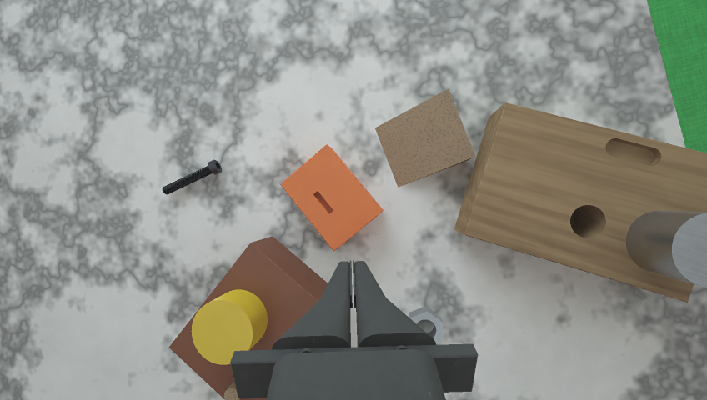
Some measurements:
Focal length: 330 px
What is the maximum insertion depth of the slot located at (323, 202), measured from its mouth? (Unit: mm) 7
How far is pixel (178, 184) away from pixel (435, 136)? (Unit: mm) 221
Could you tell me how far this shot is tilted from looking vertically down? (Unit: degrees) 7
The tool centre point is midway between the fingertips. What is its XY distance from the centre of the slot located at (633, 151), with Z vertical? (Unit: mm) 192
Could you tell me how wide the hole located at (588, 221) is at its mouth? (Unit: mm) 22
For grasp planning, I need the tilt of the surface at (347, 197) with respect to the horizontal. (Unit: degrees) 0
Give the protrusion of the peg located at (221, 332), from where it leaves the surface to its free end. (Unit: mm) 26
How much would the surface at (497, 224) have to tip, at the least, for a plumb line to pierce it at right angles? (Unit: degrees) 0
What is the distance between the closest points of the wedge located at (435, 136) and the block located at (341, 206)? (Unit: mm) 21
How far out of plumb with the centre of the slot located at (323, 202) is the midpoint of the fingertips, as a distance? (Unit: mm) 47
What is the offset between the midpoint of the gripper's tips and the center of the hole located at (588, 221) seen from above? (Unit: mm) 153
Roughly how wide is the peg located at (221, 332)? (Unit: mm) 43
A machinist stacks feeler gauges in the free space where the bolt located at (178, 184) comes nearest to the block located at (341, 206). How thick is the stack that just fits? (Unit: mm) 62
